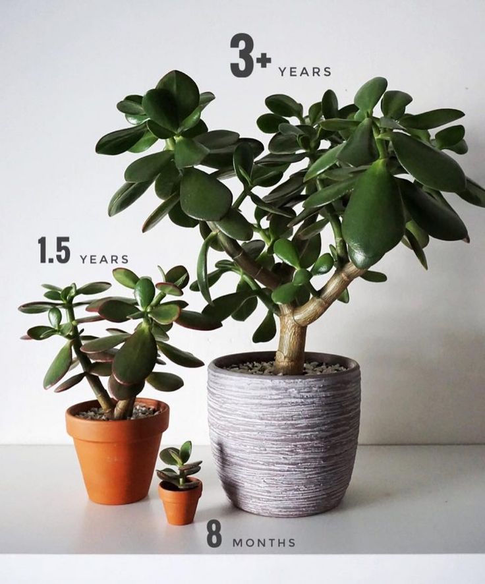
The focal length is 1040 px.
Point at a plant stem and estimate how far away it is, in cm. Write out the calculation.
Location: (87, 366)
Edge pixels: (65, 305), (109, 416)
Size in pixels = √((109 - 65)² + (416 - 305)²) = 119 px
Actual size ≈ 12.8 cm
Depth = focal length × actual size / size in pixels = 1040 × 12.8 / 119 = 111.9 cm
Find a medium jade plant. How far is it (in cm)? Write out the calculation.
Location: (119, 343)
Edge pixels: (24, 337), (220, 323)
Size in pixels = √((220 - 24)² + (337 - 323)²) = 196 px
Actual size ≈ 20.1 cm
Depth = focal length × actual size / size in pixels = 1040 × 20.1 / 196 = 106.7 cm
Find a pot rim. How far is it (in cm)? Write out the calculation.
Location: (271, 354)
Edge pixels: (209, 364), (359, 366)
Size in pixels = √((359 - 209)² + (366 - 364)²) = 150 px
Actual size ≈ 16.3 cm
Depth = focal length × actual size / size in pixels = 1040 × 16.3 / 150 = 113.0 cm
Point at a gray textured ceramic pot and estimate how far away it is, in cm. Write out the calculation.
Location: (285, 434)
Edge pixels: (246, 352), (319, 512)
Size in pixels = √((319 - 246)² + (512 - 352)²) = 176 px
Actual size ≈ 17.6 cm
Depth = focal length × actual size / size in pixels = 1040 × 17.6 / 176 = 104.0 cm
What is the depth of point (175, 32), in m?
1.296
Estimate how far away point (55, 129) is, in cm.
131.0
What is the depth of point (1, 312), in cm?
132.3
